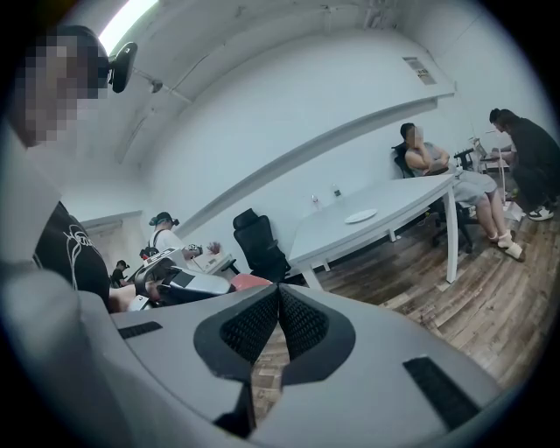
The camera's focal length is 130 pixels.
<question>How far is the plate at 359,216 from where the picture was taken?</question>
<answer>around 0.65 meters</answer>
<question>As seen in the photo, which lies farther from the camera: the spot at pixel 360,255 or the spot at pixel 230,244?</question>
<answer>the spot at pixel 230,244</answer>
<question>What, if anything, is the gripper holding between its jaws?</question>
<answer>Nothing; the gripper is empty.</answer>
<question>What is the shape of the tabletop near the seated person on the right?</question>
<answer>The tabletop is rectangular.</answer>
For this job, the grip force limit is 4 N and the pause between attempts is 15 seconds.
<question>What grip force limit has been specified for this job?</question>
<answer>4 N</answer>
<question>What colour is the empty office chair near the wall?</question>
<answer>The empty office chair is black.</answer>
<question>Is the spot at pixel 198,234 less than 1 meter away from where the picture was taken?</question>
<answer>no</answer>
